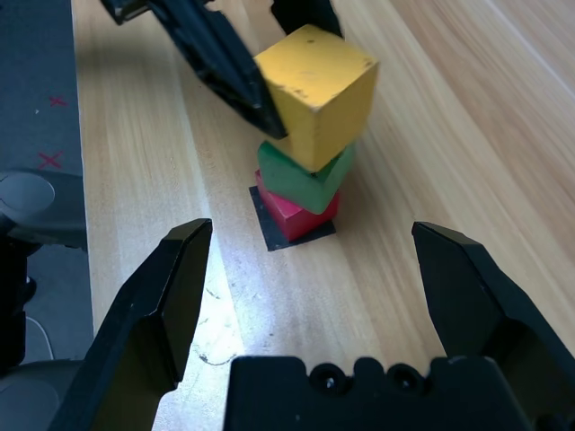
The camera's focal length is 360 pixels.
### Farther one, pixel <434, 85> or the green block at <305, 184>?
[A] the green block at <305, 184> [B] pixel <434, 85>
B

### Give an estimate of the distance between pixel <20, 84> and the green block at <305, 184>.
[A] 3868 mm [B] 2604 mm [C] 5746 mm [D] 1753 mm
D

### Tell which is farther away: pixel <490, 331> or pixel <434, 250>.
[A] pixel <490, 331> [B] pixel <434, 250>
B

### checking depth order, pixel <289, 83> or pixel <299, 294> nearer the camera?
[A] pixel <289, 83> [B] pixel <299, 294>
A

### I'd like the distance from the camera to pixel <186, 189>.
[A] 269 mm [B] 523 mm
A

### Checking: how far is pixel <20, 84> from my camera right now?
[A] 2975 mm [B] 6085 mm [C] 1454 mm
C

